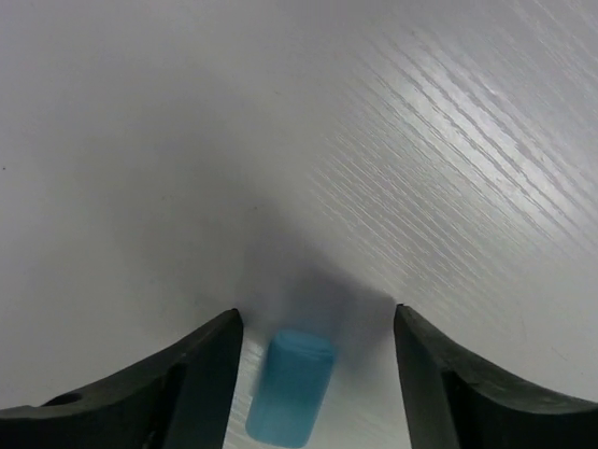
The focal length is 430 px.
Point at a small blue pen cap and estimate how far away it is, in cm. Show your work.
Location: (300, 360)
Opposite edges: (274, 445), (308, 334)
Apparent size = √((308 - 274)² + (445 - 334)²) = 116 px
True size ≈ 4.1 cm
Depth = focal length · true size / apparent size = 430 · 4.1 / 116 = 15.2 cm
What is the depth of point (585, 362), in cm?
16.9
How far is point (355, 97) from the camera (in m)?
0.133
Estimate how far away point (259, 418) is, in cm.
15.2
